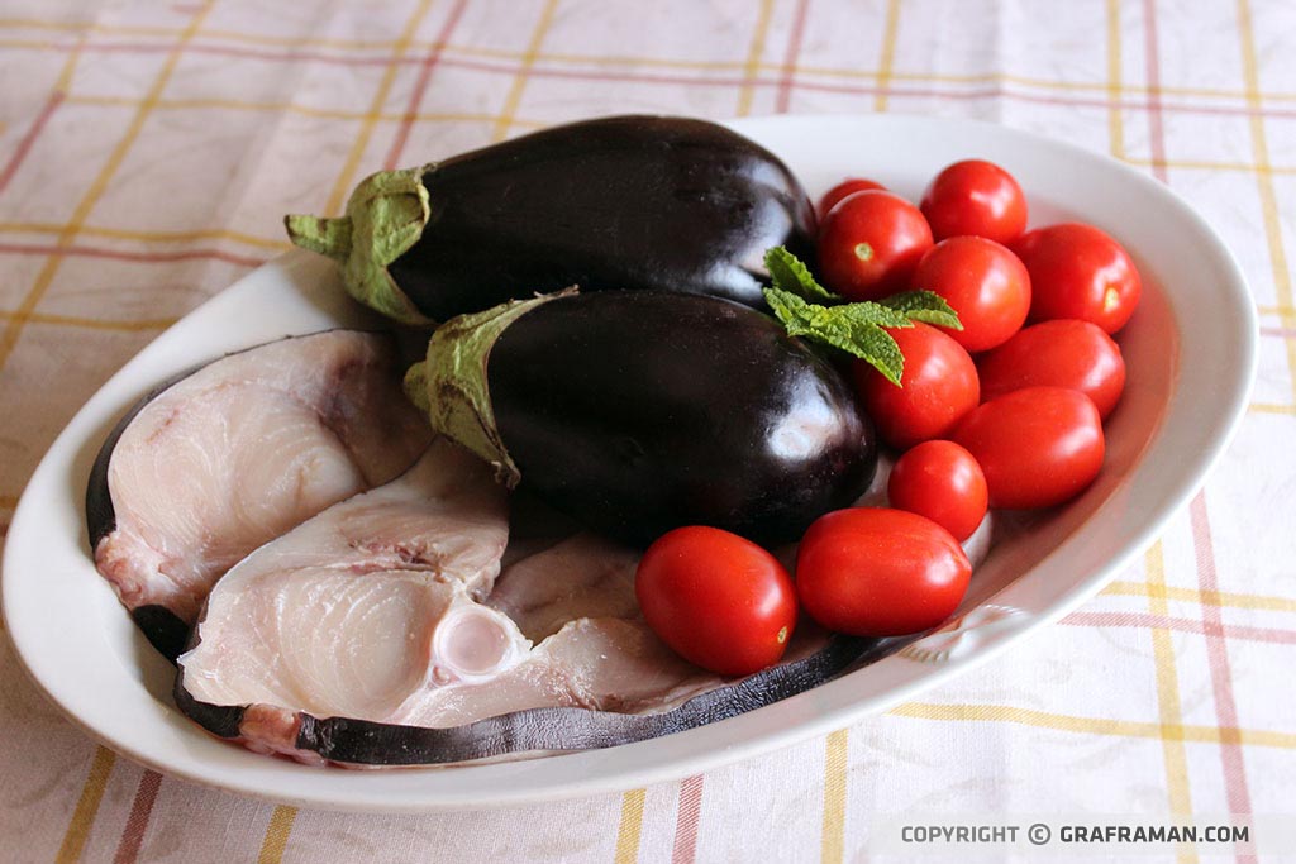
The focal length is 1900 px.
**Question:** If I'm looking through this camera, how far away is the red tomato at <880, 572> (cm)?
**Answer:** About 52 cm

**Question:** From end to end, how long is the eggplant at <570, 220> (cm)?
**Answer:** About 16 cm

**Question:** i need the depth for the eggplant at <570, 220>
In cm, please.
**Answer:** About 59 cm

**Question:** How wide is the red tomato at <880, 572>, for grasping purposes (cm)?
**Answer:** About 4 cm

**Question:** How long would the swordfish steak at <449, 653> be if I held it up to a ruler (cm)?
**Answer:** About 18 cm

